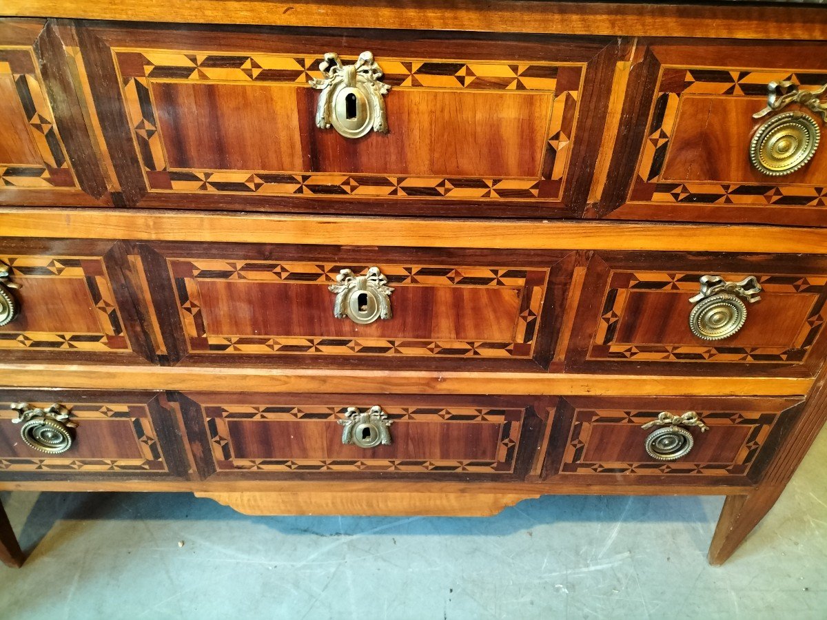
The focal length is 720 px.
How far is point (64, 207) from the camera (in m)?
0.790
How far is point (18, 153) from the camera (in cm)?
75.9
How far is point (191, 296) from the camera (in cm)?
84.3
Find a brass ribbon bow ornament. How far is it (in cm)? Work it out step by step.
Pixel: (728, 286)
Edge pixels: (700, 288), (761, 289)
Size in the image = sqrt((761 - 700)^2 + (289 - 288)^2) = 61 px
True size: about 7.1 cm
Distance = focal length * true size / size in the image = 720 * 7.1 / 61 = 83.8 cm
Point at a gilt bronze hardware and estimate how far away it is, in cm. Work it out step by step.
Pixel: (351, 96)
Edge pixels: (338, 54), (363, 135)
Size in the image = sqrt((363 - 338)^2 + (135 - 54)^2) = 85 px
True size: about 8.5 cm
Distance = focal length * true size / size in the image = 720 * 8.5 / 85 = 72.0 cm
